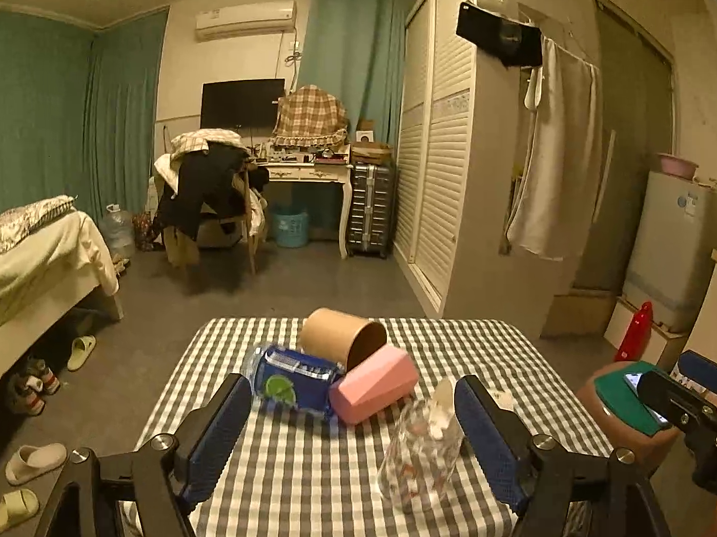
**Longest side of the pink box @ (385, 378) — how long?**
0.106m

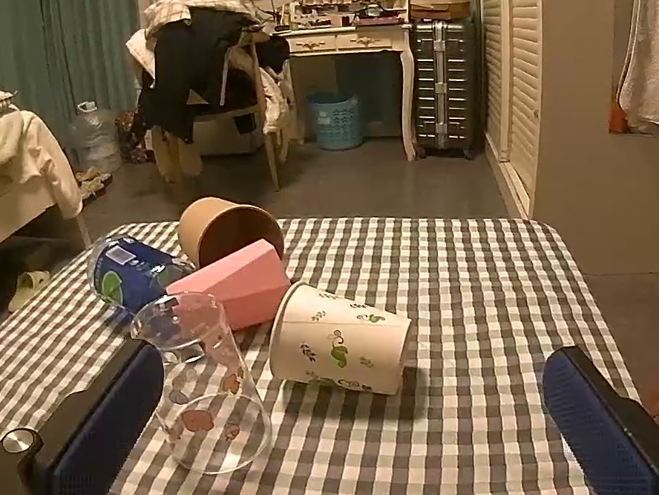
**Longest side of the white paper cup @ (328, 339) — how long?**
0.082m

